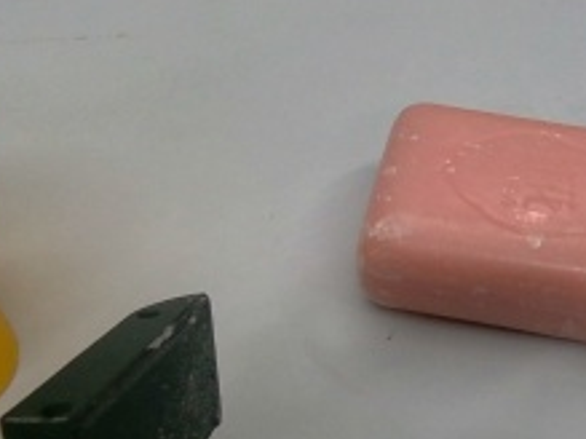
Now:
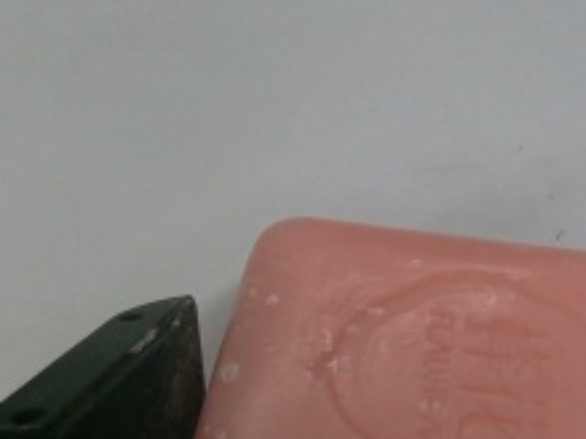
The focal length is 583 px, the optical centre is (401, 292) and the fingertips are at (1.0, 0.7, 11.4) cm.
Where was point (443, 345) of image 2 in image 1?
[515, 165]
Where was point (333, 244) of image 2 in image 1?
[443, 116]
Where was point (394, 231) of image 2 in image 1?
[481, 114]
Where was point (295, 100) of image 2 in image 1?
[402, 58]
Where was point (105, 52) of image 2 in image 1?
[270, 23]
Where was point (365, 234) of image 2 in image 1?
[463, 113]
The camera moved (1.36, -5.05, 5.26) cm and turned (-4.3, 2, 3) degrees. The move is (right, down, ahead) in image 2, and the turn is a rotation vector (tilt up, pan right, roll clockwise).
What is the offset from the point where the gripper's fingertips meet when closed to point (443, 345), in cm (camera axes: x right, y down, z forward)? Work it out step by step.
Same point in image 1: (515, 165)
Lens distortion: small
With the camera's turn undone = (515, 165) rotated by (4.3, -2, -3) degrees = (488, 114)
Parallax in y = 114 − 345 = -231 px
Pixels from centre = 114 − 292 = -178 px
Depth = (focal length × move down − pixels from centre × move ahead) / parallax = (583 × (-5.05) − (-178) × 5.26) / (-231) = (-2944.15 − (-936.28)) / (-231) = -2007.87 / (-231) = 8.7 cm
Right of the camera = (x − centre x) × depth / focal length = (443 − 401) × 8.7 / 583 = 0.6 cm
Down from the camera = (y − centre y) × depth / focal length = (345 − 292) × 8.7 / 583 = 0.8 cm
Offset = (right, down, depth) − fingertips = (0.6, 0.8, 8.7) − (1.0, 0.7, 11.4) = (-0.4, 0.1, -2.7) cm
Would closing now pinch that exact spot? maybe
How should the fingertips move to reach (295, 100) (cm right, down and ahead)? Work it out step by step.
Same point in image 1: (402, 58)
Lens distortion: small
With the camera's turn undone = (402, 58) rotated by (4.3, -2, -3) degrees = (367, 6)
Parallax in y = 6 − 100 = -94 px
Pixels from centre = 6 − 292 = -286 px
Depth = (focal length × move down − pixels from centre × move ahead) / parallax = (583 × (-5.05) − (-286) × 5.26) / (-94) = (-2944.15 − (-1504.36)) / (-94) = -1439.79 / (-94) = 15.3 cm
Right of the camera = (x − centre x) × depth / focal length = (295 − 401) × 15.3 / 583 = -2.8 cm
Down from the camera = (y − centre y) × depth / focal length = (100 − 292) × 15.3 / 583 = -5.0 cm
Offset = (right, down, depth) − fingertips = (-2.8, -5.0, 15.3) − (1.0, 0.7, 11.4) = (-3.8, -5.7, 3.9) cm
Would closing now pinch that exact spot? no
